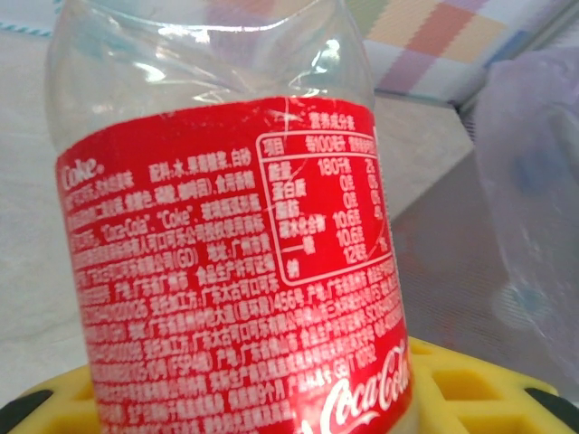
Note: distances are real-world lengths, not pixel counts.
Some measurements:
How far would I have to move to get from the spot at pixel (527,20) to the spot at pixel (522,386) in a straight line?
approx 79.5 centimetres

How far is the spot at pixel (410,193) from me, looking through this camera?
About 56.3 centimetres.

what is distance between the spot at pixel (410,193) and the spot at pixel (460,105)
My estimate is 37.4 centimetres.

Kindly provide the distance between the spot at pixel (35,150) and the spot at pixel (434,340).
About 42.4 centimetres.

